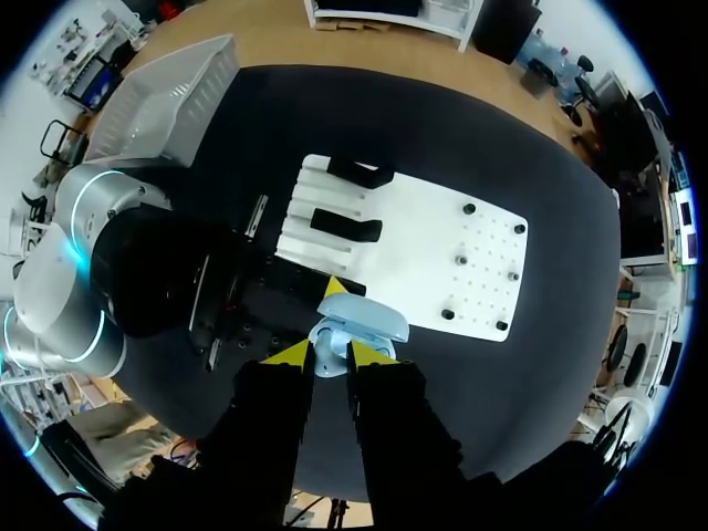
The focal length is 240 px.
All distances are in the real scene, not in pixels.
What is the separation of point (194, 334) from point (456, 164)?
318mm

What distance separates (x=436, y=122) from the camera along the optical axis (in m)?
0.254

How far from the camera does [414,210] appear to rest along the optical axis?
245mm

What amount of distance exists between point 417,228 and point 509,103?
1.627 m

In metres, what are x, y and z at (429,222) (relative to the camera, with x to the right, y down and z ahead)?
(0.099, -0.039, 0.243)

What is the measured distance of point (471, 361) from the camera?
23.3 cm

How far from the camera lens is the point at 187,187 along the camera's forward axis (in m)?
0.274

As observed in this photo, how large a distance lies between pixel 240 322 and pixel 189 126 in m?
0.285

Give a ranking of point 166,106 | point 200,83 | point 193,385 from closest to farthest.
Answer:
point 200,83 → point 193,385 → point 166,106

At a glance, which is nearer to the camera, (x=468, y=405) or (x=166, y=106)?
(x=468, y=405)

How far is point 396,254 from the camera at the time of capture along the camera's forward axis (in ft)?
0.796

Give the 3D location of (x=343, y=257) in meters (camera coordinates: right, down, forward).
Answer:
(0.004, -0.001, 0.246)

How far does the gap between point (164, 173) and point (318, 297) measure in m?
0.342

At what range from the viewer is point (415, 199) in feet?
0.805

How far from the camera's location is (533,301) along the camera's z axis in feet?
0.754

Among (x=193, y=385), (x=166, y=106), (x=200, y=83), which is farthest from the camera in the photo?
(x=166, y=106)

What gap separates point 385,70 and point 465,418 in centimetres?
159.5

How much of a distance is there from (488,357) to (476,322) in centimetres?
5.8

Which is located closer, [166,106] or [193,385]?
[193,385]

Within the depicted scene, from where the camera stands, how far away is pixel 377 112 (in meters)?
0.260

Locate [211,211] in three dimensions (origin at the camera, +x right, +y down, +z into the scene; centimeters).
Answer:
(-16.5, -6.0, 26.7)

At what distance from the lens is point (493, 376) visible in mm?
229

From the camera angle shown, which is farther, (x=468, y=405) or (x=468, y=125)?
(x=468, y=125)
